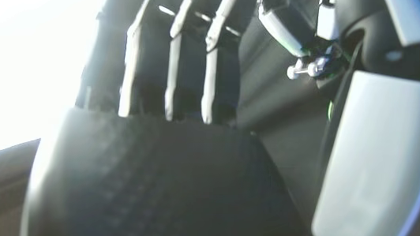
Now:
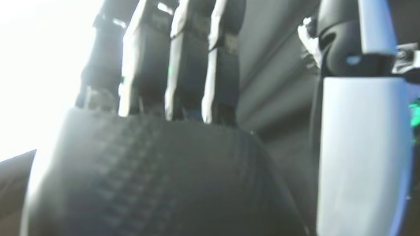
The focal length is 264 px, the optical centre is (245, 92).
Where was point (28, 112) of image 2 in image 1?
[16, 101]
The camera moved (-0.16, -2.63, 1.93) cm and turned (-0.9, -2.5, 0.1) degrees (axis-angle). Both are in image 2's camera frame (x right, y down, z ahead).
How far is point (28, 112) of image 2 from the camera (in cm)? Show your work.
Match in image 1: (16, 101)
Lens distortion: too large to triangulate
Estimated depth ≈ 47.4 cm
